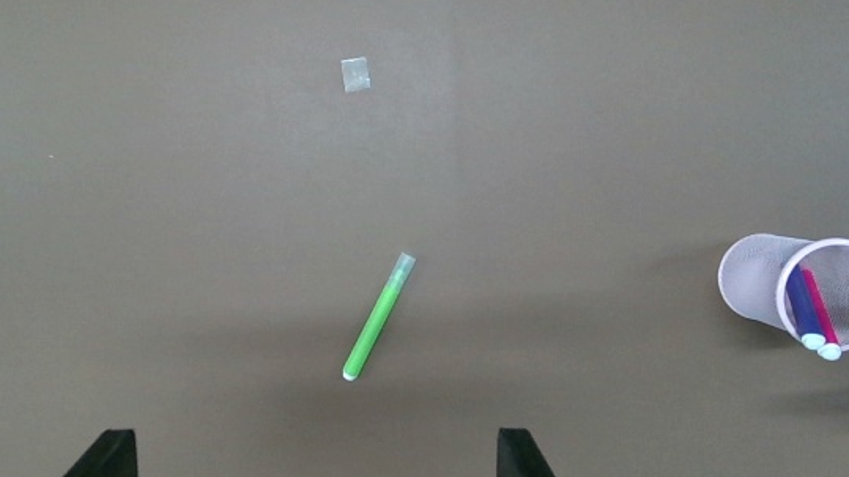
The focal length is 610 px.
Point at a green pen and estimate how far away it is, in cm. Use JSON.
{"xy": [377, 320], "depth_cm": 57.3}
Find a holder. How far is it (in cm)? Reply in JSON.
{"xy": [769, 282], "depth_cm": 48.8}
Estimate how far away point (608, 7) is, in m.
0.559
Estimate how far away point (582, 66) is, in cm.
56.3
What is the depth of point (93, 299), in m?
0.592
